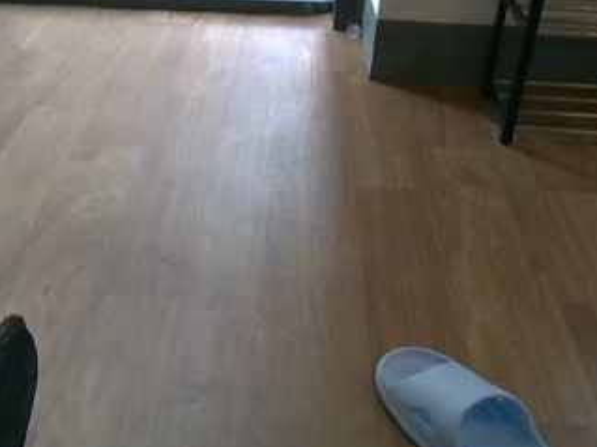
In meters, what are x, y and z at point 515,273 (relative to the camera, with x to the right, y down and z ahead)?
(0.258, 0.059, 0.907)

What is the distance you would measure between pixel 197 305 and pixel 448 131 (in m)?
0.57

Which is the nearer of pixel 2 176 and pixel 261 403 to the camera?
pixel 261 403

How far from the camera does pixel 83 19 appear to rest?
5.317ft

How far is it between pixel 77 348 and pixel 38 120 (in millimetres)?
566

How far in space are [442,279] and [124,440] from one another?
0.41 meters

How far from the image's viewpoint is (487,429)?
701mm

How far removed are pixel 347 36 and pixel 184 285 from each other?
2.835 ft

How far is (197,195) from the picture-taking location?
40.63 inches

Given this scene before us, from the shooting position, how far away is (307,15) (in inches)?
65.45

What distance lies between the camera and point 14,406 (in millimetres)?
92

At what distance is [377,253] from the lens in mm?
930

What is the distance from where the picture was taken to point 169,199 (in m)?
1.02

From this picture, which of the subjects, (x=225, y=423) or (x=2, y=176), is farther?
(x=2, y=176)

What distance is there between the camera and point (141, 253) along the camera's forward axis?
91.3cm

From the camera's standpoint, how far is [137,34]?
154.7 centimetres

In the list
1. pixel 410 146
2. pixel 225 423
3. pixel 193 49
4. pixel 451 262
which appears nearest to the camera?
pixel 225 423

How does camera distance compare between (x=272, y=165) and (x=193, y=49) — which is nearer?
(x=272, y=165)

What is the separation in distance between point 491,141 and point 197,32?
0.69 meters

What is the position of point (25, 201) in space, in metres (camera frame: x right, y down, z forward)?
(-0.375, -0.031, 1.006)

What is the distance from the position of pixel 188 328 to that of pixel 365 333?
19.2 cm

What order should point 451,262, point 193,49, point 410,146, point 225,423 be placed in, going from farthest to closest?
point 193,49, point 410,146, point 451,262, point 225,423

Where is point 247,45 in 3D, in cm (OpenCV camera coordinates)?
(-10.3, -36.1, 149.5)
